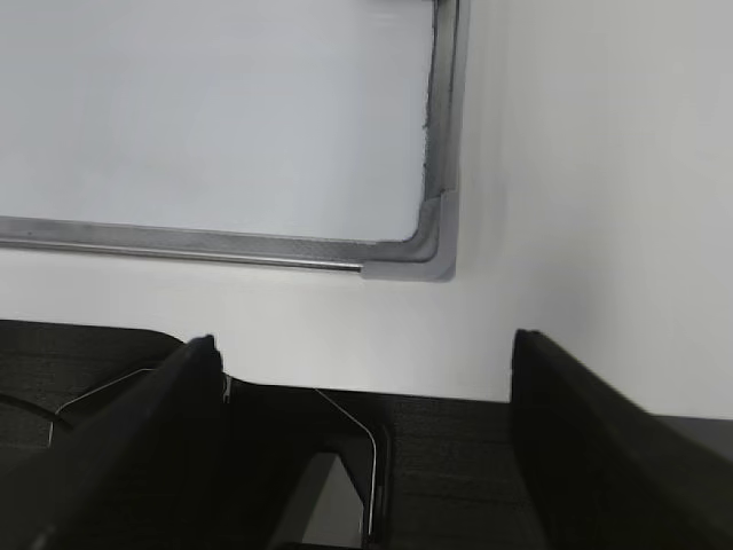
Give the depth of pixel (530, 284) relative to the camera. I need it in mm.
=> 296 mm.
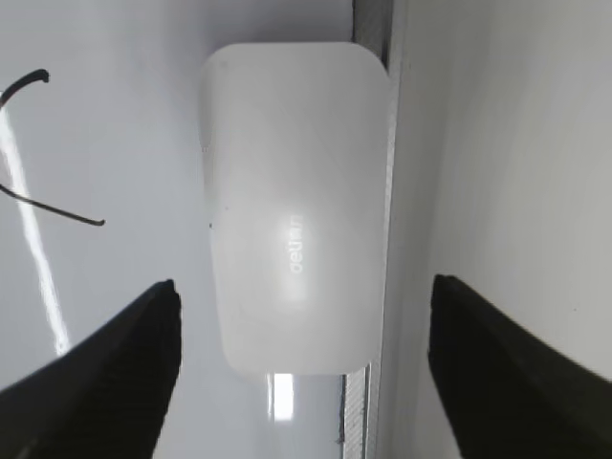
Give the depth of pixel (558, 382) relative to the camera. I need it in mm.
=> 74 mm.
